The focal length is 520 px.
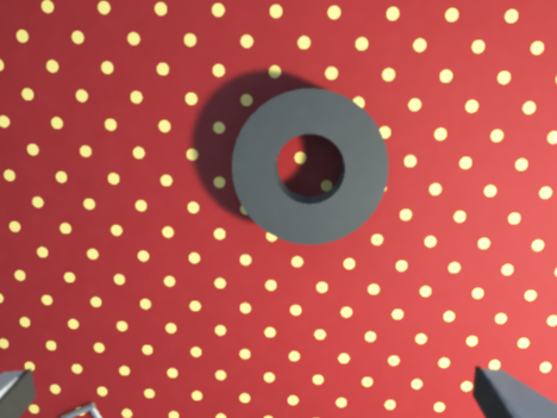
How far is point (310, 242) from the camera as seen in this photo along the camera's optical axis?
0.805ft

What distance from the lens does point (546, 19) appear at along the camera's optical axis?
237 millimetres

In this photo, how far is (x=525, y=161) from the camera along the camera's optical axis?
9.84 inches

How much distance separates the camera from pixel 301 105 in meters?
0.233

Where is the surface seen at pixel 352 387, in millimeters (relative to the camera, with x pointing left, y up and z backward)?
(-40, -97, -280)

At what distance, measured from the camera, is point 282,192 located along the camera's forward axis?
0.241m

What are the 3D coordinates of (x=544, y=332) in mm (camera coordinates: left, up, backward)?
(-138, -64, -267)

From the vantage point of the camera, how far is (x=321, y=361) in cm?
27.8

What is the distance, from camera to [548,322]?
10.47 inches

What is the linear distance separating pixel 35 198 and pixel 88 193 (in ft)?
0.092

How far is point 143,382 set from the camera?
288 millimetres

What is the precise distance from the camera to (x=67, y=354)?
0.941ft

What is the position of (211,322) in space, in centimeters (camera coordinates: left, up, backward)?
(3.6, -6.0, -27.7)
